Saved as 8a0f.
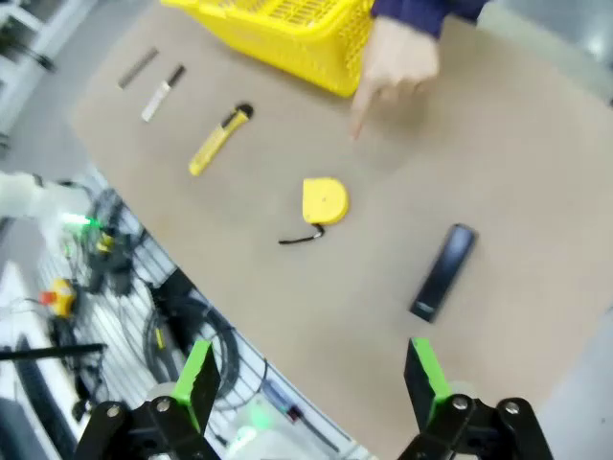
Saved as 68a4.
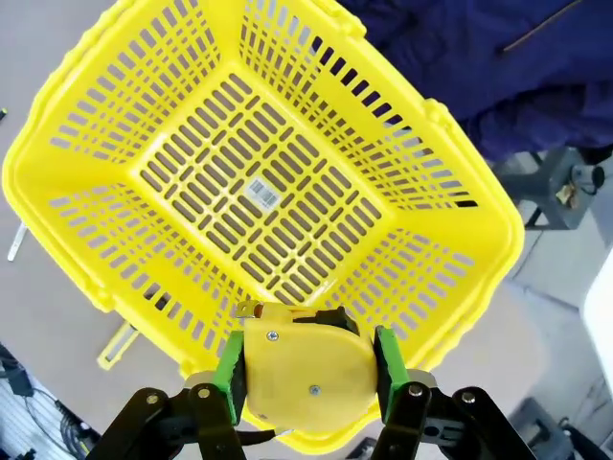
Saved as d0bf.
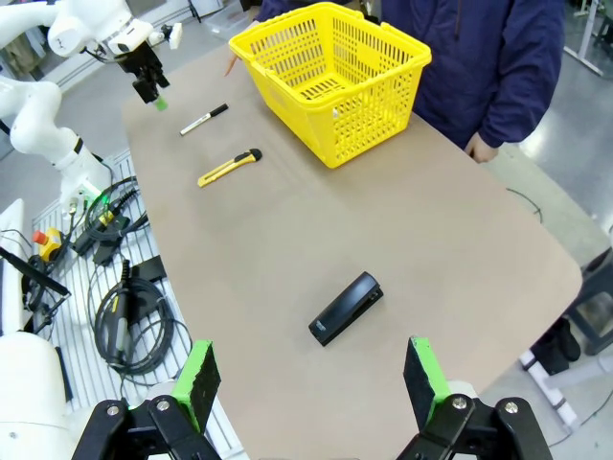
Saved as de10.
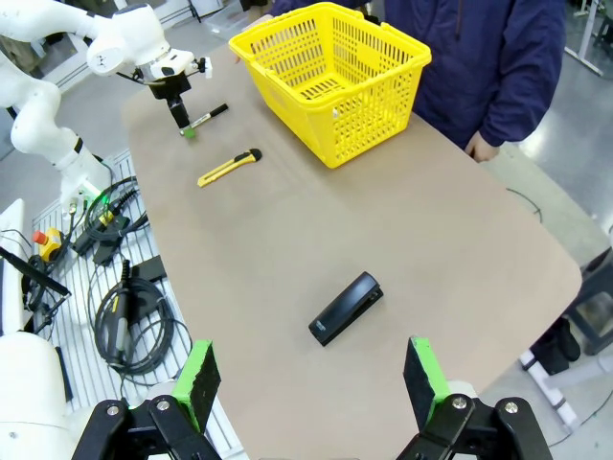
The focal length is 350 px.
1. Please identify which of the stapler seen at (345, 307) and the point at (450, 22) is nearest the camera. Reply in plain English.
Closer: the stapler seen at (345, 307)
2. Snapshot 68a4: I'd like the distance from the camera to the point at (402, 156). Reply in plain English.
Around 29.1 cm.
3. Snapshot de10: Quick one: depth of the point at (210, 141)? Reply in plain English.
It's roughly 76.2 cm from the lens.
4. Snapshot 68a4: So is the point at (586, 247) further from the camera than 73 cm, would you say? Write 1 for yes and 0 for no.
1
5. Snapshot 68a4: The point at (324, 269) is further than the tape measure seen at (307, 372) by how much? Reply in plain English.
It's 29.9 cm farther away.
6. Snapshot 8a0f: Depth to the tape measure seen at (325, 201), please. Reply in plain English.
That's 43.9 cm.
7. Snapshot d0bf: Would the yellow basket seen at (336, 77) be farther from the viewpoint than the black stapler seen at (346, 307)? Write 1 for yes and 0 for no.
1
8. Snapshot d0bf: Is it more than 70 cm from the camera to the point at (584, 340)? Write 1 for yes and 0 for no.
1
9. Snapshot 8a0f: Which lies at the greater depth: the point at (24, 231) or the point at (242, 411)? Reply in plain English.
I'd go with the point at (24, 231).
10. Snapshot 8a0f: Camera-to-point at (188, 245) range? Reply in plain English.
The depth is 52.3 cm.
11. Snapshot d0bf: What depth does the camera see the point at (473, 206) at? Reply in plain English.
Roughly 55.4 cm.
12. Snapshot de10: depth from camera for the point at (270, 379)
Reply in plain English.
47.2 cm or so.
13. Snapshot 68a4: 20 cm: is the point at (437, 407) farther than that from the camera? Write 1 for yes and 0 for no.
0
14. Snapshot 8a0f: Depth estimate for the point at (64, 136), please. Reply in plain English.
224.7 cm from the camera.
